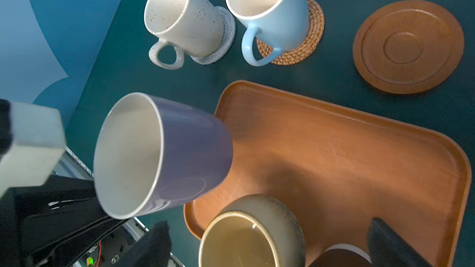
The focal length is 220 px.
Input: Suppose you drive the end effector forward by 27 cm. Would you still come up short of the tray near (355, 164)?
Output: no
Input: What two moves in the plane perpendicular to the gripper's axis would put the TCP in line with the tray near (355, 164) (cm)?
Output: right by 10.8 cm; down by 8.2 cm
